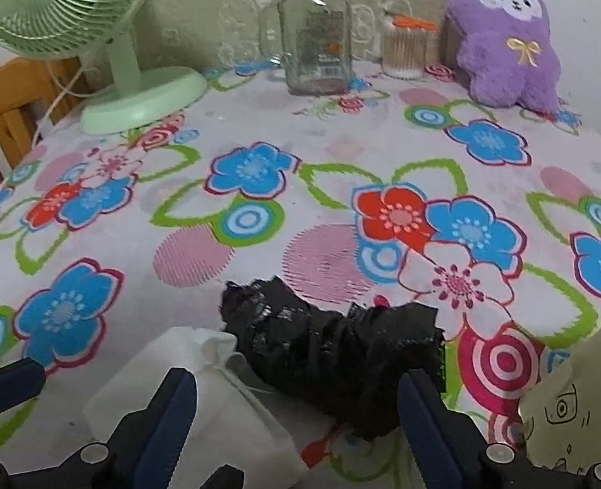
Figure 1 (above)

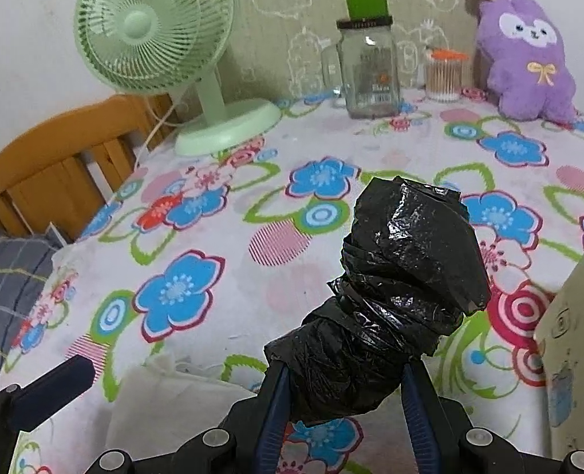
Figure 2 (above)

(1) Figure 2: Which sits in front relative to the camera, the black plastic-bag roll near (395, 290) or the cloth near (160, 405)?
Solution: Going with the black plastic-bag roll.
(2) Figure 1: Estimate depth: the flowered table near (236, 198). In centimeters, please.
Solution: It's roughly 28 cm from the lens.
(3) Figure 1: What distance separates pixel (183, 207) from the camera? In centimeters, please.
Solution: The camera is 28 cm from pixel (183, 207).
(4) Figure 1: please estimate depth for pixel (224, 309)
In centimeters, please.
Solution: Approximately 18 cm.
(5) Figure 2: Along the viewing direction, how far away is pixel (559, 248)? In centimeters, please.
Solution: Roughly 21 cm.
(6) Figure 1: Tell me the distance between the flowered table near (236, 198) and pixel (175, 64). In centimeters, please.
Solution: Approximately 37 cm.
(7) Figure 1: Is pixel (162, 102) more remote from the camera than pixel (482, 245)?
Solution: Yes
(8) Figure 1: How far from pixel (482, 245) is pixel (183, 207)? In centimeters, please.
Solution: About 21 cm, straight-line.
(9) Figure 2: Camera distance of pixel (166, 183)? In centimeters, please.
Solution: It's roughly 45 cm from the lens.
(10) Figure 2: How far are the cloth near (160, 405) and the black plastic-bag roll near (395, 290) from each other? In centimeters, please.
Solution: It comes to 15 cm.
